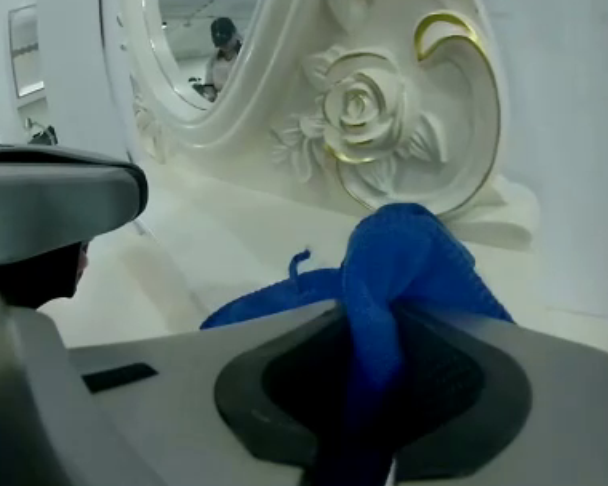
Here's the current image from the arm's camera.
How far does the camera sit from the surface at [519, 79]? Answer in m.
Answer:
Approximately 0.084 m.
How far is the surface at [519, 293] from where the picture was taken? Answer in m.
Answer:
The camera is 0.109 m from the surface at [519, 293].
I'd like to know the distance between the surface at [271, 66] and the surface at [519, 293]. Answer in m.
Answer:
About 0.230 m, straight-line.
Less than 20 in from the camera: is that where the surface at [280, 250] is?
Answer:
Yes.
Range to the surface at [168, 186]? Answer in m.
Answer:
It's about 0.381 m away.
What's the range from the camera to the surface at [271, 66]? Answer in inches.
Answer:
The surface at [271, 66] sits about 6.0 in away.
